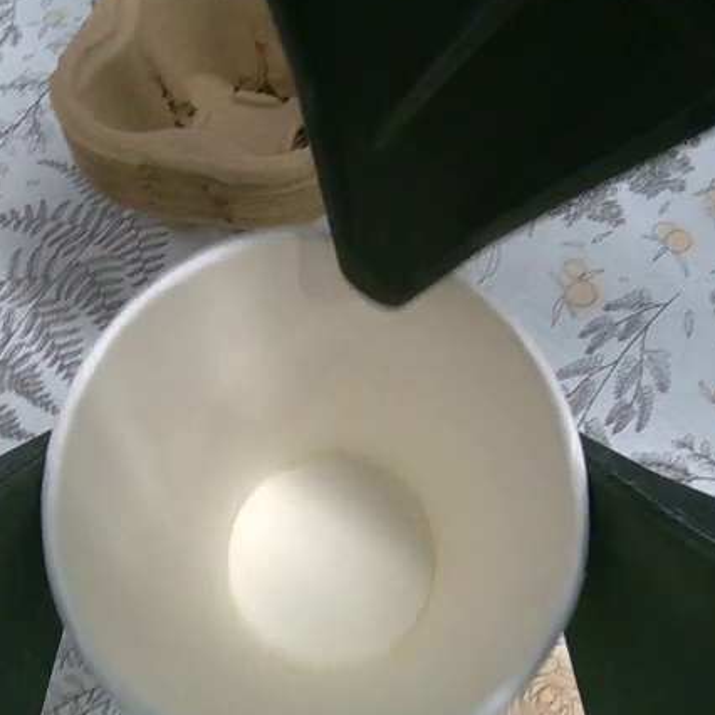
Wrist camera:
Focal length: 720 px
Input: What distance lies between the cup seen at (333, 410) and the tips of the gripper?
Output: 5 millimeters.
